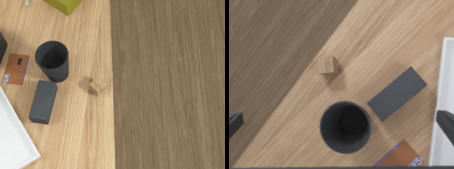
700 mm: is the card at x=401, y=156 farther than that from the camera?
nope

850 mm: is the cup at x=345, y=127 farther than that from the camera?
nope

250 mm: is the block at x=396, y=93 farther than that from the camera?
yep

2000 mm: is the point at x=346, y=4 farther than that from the camera?
nope

600 mm: is the point at x=254, y=120 farther than that from the camera?
yep

